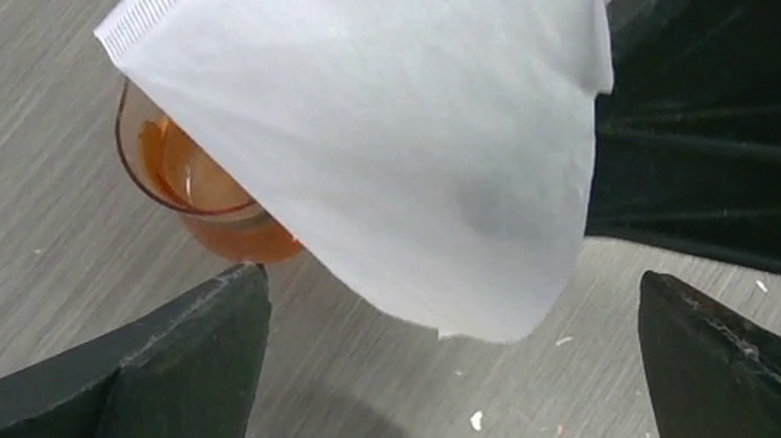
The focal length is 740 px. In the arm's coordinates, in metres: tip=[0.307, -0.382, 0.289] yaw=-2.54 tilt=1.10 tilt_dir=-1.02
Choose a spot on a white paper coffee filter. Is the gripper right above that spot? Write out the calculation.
White paper coffee filter: at (360, 35)
Spot straight below the gripper: (451, 283)
Error right in the image: about -0.017 m
Error up in the image: about 0.031 m
Image right, in the arm's axes = (cos(yaw), sin(yaw)) = (cos(-2.54), sin(-2.54)) = (-0.824, -0.566)
Image up, in the arm's axes = (-sin(yaw), cos(yaw)) = (0.566, -0.824)
Move = error right * image right + error up * image up = -0.017 * (-0.824, -0.566) + 0.031 * (0.566, -0.824) = (0.032, -0.016) m
Goal = tip + move = (0.307, -0.382) + (0.032, -0.016) = (0.339, -0.398) m
Distance to move = sqrt(0.032^2 + (-0.016)^2) = 0.036 m
Lined up (within 0.02 m)? 0.036 >= 0.02, so no
